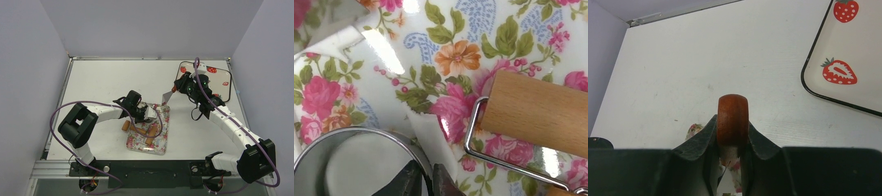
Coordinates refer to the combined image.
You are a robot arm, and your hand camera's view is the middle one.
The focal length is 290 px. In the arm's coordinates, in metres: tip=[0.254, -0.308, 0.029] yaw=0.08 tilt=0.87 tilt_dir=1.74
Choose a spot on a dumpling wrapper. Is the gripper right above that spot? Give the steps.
Dumpling wrapper: at (363, 172)
Spot straight below the gripper: (428, 167)
Gap right in the image ≈ -0.040 m
Gap up in the image ≈ -0.005 m
Image right, in the arm's axes = (cos(yaw), sin(yaw)) = (cos(0.08), sin(0.08)) = (0.997, 0.080)
Image up, in the arm's axes = (-sin(yaw), cos(yaw)) = (-0.080, 0.997)
Move = gap right × image right + gap up × image up = -0.040 × (0.997, 0.080) + (-0.005) × (-0.080, 0.997) = (-0.039, -0.008) m
Goal = tip + move = (0.254, -0.308) + (-0.039, -0.008) = (0.215, -0.316) m
Distance to move = √((-0.039)² + (-0.008)²) = 0.040 m
Lined up (within 0.02 m)? 0.040 ≥ 0.02, so no
